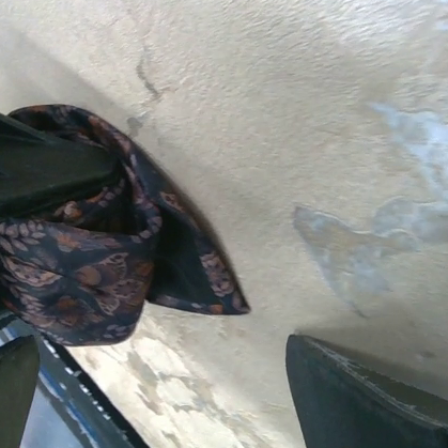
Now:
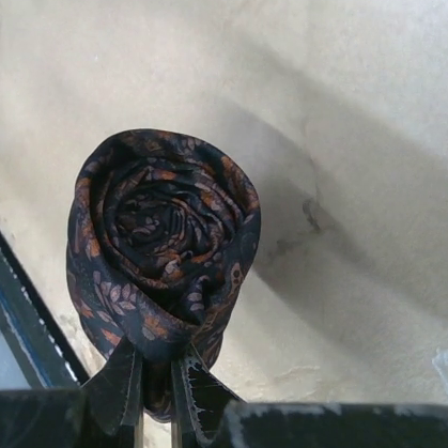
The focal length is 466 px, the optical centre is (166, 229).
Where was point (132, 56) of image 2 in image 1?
out of view
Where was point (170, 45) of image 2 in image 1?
out of view
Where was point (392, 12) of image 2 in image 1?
out of view
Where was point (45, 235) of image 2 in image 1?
out of view
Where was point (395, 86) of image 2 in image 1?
out of view
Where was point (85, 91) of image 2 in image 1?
out of view
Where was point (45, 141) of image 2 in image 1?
out of view
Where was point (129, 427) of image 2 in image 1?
on the gripper
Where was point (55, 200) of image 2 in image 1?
out of view
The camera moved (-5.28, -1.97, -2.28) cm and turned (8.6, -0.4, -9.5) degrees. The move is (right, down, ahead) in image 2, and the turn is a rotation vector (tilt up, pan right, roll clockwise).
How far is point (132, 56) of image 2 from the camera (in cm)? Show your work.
Same point in image 1: out of view, so can't triangulate
Depth: about 23.2 cm
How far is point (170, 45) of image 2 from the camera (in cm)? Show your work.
Same point in image 1: out of view, so can't triangulate
Depth: about 20.9 cm
